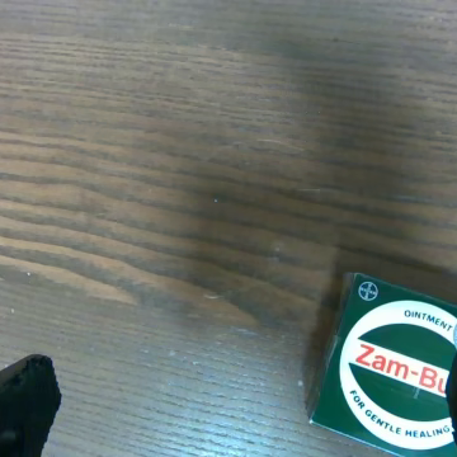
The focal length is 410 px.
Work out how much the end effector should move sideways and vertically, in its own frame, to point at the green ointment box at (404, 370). right: 6.5 cm, down: 4.8 cm
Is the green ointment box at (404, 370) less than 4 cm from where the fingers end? no
